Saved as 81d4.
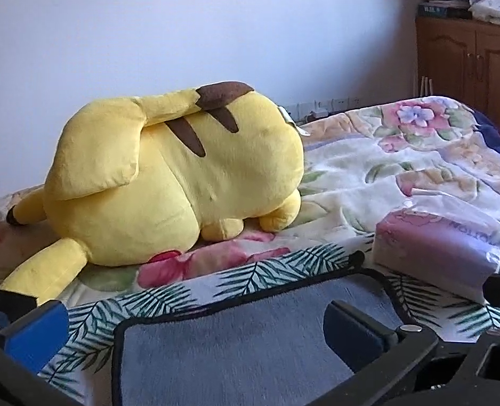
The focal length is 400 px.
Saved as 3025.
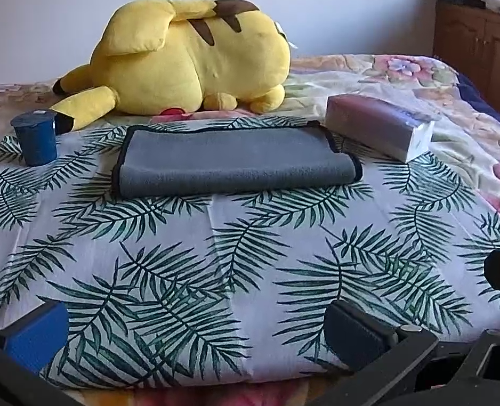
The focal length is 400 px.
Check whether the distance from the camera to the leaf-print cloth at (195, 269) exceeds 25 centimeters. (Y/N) Y.
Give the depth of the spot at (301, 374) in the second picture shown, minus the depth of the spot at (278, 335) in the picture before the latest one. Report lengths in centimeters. -11.7 centimeters.
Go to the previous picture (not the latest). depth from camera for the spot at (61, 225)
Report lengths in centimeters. Around 49.2 centimeters.
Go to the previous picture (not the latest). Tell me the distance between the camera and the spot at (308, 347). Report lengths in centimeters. Around 35.8 centimeters.
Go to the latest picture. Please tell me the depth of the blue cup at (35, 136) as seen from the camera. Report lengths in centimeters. Around 48.2 centimeters.
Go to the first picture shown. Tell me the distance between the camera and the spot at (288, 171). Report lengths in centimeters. Around 57.8 centimeters.
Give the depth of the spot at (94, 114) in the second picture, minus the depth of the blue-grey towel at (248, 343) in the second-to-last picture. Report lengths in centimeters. 27.3 centimeters.
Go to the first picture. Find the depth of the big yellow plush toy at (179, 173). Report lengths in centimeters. Around 54.0 centimeters.
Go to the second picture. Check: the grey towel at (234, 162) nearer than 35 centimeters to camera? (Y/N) N.
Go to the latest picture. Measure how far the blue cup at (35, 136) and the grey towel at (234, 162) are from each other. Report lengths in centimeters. Around 27.6 centimeters.
